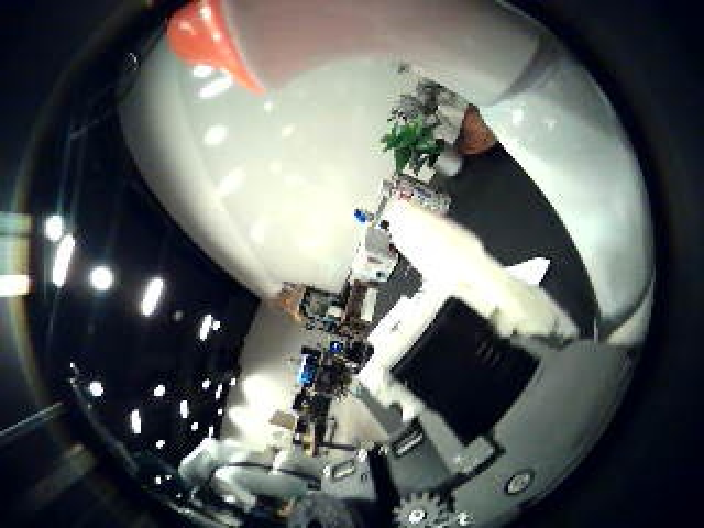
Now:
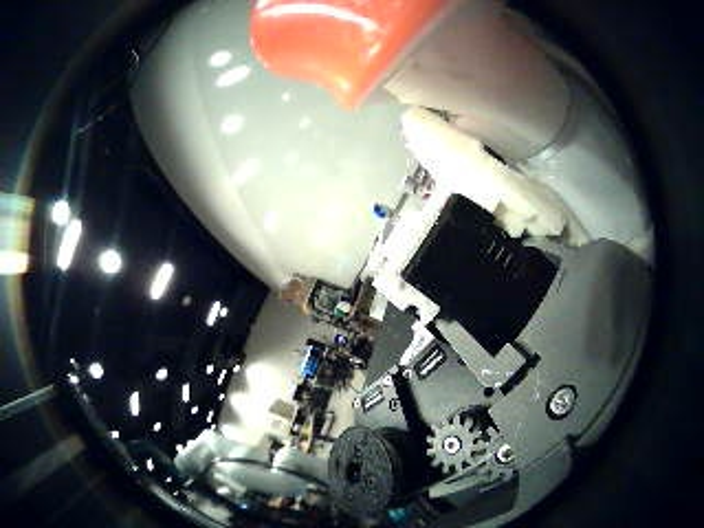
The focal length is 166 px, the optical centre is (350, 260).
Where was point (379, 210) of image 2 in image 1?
[359, 214]
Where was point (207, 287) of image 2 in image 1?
[198, 300]
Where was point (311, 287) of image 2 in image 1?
[301, 294]
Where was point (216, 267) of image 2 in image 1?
[206, 280]
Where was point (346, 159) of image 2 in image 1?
[327, 167]
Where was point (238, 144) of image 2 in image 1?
[223, 156]
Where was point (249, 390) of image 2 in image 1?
[248, 403]
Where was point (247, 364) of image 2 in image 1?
[243, 376]
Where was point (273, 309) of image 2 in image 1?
[265, 319]
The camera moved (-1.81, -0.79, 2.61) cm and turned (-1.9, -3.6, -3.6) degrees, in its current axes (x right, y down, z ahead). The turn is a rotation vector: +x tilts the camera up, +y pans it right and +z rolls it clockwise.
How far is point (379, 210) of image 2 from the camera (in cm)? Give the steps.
In image 1: (359, 214)
Lens distortion: small
Without the rotation = (359, 214) rotated by (1.9, 3.6, 3.6) degrees = (373, 209)
Shift in x = 373 - 379 = -6 px, too small to triangulate
Estimated depth: about 66.1 cm
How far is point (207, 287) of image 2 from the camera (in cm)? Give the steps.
In image 1: (198, 300)
Lens distortion: too large to triangulate
Estimated depth: about 333.0 cm
